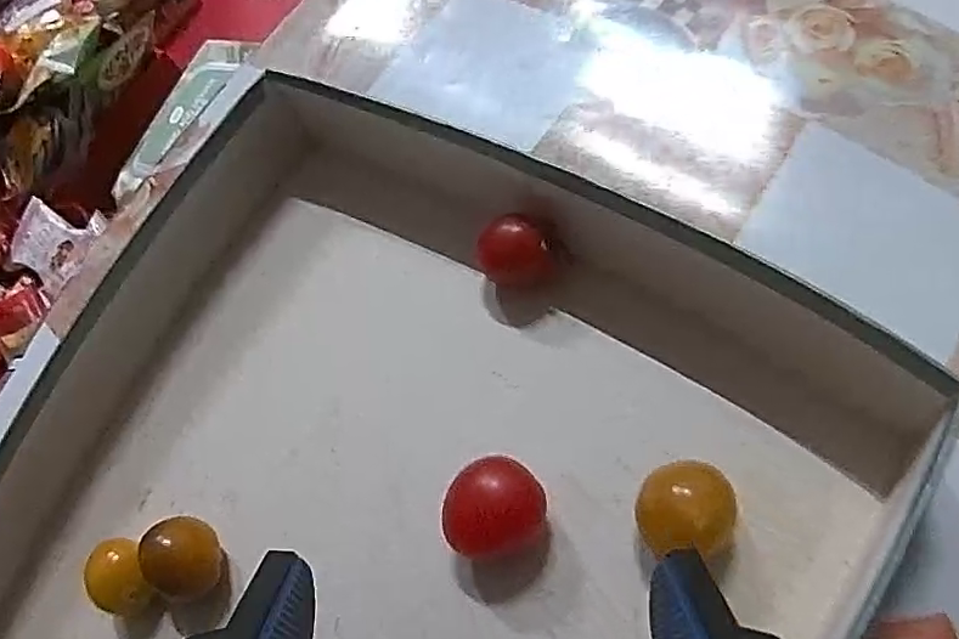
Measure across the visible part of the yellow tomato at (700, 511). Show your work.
Real size ~ 2.3 cm
Edge pixels: (634, 503), (738, 517)
Apparent size = sqrt((738 - 634)**2 + (517 - 503)**2) = 105 px
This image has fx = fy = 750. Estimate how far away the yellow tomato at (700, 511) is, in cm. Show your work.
Depth = focal length * real size / apparent size = 750 * 2.3 / 105 = 16.4 cm
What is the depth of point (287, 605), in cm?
10.6
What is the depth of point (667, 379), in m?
0.182
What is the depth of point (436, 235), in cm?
21.2
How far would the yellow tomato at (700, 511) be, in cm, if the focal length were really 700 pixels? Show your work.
Depth = focal length * real size / apparent size = 700 * 2.3 / 105 = 15.3 cm
